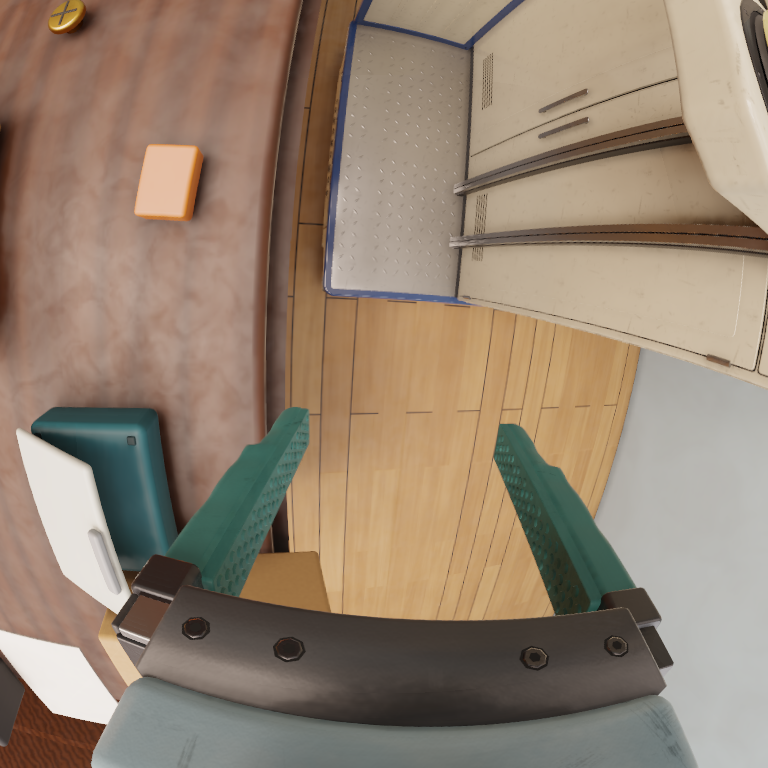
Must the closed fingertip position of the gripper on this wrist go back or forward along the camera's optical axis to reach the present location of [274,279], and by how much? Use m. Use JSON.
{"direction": "forward", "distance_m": 0.197}

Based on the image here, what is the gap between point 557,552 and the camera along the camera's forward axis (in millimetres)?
91

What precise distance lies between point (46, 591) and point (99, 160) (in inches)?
20.06

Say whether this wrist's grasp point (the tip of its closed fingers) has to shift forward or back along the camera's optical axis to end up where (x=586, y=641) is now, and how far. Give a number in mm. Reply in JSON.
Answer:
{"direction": "back", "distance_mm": 118}

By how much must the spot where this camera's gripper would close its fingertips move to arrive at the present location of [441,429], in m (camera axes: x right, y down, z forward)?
(0.183, 0.130, 1.131)

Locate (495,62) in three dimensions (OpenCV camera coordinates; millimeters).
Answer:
(265, -763, 690)

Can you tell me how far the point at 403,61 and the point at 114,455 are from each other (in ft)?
3.492

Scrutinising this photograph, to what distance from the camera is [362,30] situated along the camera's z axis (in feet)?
2.381

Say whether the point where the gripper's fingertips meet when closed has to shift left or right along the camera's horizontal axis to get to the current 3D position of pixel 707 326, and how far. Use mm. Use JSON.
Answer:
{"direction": "right", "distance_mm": 358}

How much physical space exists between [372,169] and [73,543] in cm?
92.6

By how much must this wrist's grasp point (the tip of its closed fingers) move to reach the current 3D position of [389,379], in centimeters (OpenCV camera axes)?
(0.8, -3.5, 103.0)

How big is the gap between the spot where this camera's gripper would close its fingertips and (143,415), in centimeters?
24.5

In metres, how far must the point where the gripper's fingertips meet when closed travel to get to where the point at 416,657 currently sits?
0.120

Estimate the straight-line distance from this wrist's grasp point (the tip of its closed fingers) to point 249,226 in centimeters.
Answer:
23.5

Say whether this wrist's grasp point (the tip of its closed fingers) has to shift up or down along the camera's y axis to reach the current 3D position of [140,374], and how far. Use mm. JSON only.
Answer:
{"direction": "up", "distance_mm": 30}

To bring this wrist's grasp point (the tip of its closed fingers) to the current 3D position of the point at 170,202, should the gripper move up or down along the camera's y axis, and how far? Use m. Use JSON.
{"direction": "up", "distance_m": 0.160}

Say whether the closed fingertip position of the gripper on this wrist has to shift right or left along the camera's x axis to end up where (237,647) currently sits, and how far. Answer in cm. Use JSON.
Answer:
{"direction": "left", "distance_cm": 3.0}

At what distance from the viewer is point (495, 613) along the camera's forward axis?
172.0cm

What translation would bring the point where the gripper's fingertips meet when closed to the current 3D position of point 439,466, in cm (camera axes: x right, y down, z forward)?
(18.4, 26.5, 117.3)

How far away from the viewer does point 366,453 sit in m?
1.248
